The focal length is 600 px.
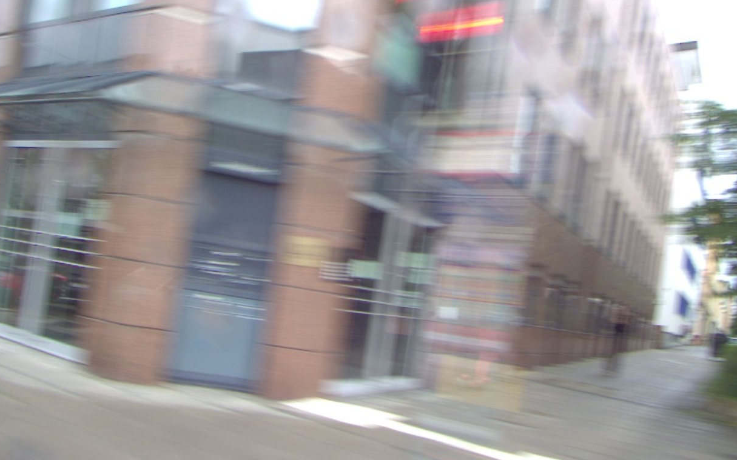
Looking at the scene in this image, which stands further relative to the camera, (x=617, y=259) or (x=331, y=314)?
(x=617, y=259)

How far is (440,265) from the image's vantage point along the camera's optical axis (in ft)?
30.8

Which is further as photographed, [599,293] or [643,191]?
[643,191]

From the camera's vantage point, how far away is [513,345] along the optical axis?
497 inches

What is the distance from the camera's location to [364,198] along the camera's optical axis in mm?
7564

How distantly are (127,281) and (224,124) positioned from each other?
74.5 inches

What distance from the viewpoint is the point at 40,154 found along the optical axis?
758 centimetres

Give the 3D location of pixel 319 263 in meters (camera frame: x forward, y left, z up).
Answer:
(6.71, 0.56, -0.37)

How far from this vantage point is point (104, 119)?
655cm

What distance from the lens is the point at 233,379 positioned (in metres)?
6.55

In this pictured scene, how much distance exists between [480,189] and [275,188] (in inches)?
175

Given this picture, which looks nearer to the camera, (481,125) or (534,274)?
(481,125)

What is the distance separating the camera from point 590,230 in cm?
1748

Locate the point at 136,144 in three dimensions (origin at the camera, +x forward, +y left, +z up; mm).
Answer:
(6468, 2478, 864)

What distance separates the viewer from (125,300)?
20.5ft

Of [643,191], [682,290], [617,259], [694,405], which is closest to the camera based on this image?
[694,405]

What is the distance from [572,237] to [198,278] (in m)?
11.7

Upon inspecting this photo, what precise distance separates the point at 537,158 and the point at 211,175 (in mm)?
4892

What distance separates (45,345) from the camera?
7.04 metres

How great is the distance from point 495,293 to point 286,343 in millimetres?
4321

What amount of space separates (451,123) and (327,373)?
15.4 ft

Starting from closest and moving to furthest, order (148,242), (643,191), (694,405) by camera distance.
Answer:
1. (148,242)
2. (694,405)
3. (643,191)

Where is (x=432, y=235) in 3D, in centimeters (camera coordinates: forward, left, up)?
(959, -103, -9)
